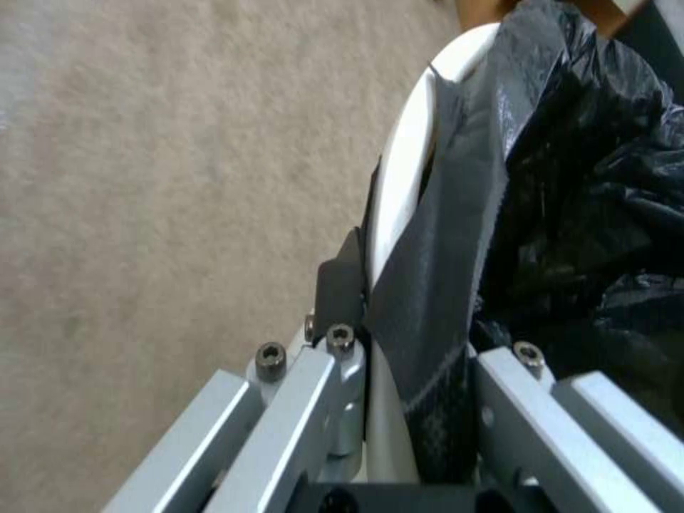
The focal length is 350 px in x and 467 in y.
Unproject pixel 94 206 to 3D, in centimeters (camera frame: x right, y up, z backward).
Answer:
(-29.2, 4.0, -40.9)

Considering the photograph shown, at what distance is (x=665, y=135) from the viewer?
0.164 meters

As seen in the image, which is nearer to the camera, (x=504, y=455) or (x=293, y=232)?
(x=504, y=455)

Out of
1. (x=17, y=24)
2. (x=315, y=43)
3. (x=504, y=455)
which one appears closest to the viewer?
(x=504, y=455)

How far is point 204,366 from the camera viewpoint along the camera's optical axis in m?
0.417

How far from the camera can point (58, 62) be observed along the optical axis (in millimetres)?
438

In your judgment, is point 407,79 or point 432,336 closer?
point 432,336

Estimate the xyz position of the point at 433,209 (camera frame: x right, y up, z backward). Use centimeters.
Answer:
(2.8, 1.0, -10.7)

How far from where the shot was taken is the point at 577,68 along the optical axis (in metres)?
0.154

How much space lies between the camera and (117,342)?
380mm

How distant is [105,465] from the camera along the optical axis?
0.343m

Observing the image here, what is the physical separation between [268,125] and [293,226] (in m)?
0.141

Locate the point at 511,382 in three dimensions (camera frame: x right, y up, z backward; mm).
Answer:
(38, -22, -77)

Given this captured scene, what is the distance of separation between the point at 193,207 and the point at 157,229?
51mm

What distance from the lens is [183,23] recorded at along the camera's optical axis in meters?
0.556

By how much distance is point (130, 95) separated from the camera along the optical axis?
0.475 m

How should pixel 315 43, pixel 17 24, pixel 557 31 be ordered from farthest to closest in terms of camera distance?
pixel 315 43 > pixel 17 24 > pixel 557 31

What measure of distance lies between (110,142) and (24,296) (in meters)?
0.169

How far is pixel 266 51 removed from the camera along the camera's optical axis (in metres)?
0.631

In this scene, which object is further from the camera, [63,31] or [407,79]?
[407,79]

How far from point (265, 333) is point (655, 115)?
0.414m

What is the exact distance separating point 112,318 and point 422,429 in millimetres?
404

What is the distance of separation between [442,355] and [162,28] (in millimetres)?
604
